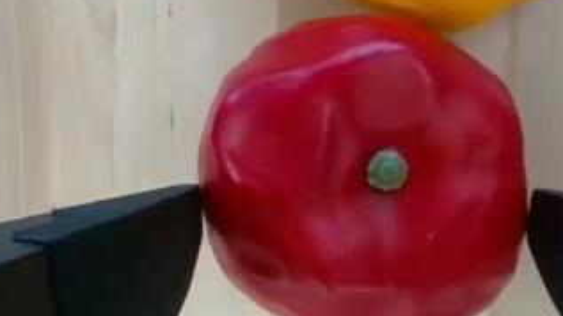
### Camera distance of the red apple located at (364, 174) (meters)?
approximately 0.097 m

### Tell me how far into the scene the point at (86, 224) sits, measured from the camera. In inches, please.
approximately 2.9 in

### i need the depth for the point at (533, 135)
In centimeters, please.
approximately 14.3 cm

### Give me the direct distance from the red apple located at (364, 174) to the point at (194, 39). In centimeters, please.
approximately 8.4 cm

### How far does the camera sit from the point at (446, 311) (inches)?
approximately 4.1 in

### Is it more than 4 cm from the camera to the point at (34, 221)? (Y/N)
Y

